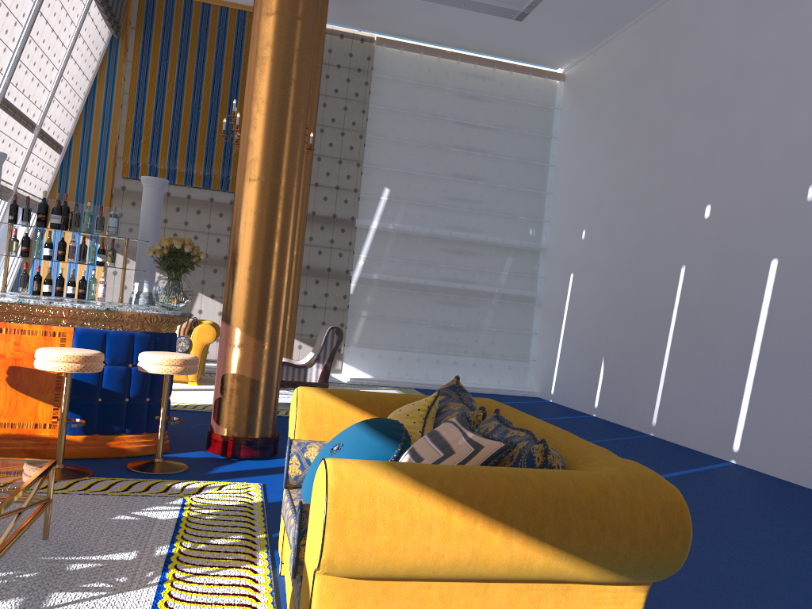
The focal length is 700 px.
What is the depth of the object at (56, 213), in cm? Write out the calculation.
Endpoints: (58, 193), (55, 229)
True span ≈ 30.0 cm
Span in pixels = √((58 − 55)² + (229 − 193)²) = 36 px
Distance from the camera = focal length × true span ÷ span in pixels = 700 × 30.0 ÷ 36 = 583.3 cm
